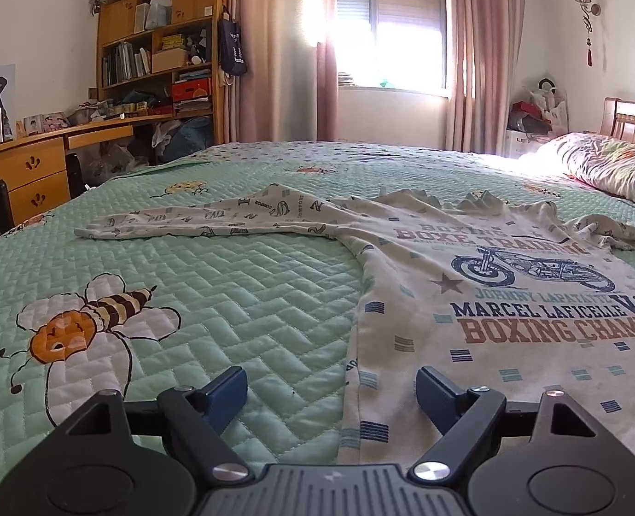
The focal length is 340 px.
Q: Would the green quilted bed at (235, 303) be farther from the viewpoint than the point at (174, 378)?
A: yes
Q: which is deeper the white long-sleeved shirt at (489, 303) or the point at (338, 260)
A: the point at (338, 260)
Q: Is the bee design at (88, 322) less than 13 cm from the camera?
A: no
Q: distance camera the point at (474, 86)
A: roughly 212.9 cm
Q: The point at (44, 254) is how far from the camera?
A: roughly 33.5 cm
